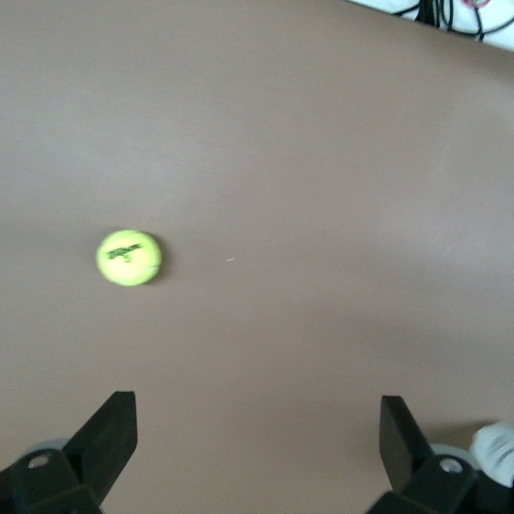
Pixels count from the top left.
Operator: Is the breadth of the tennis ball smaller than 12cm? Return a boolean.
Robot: true
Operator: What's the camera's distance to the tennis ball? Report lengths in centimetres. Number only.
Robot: 48.6
